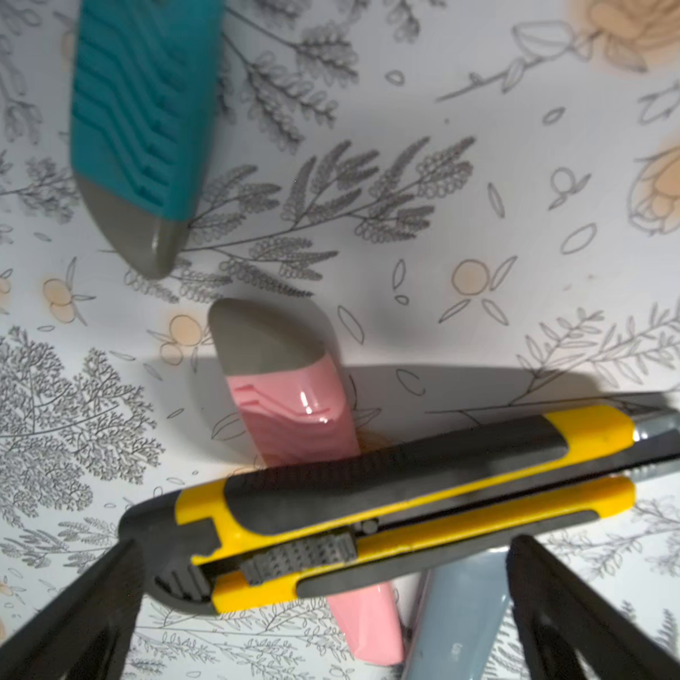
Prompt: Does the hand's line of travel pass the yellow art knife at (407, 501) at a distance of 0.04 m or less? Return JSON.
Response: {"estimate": true}

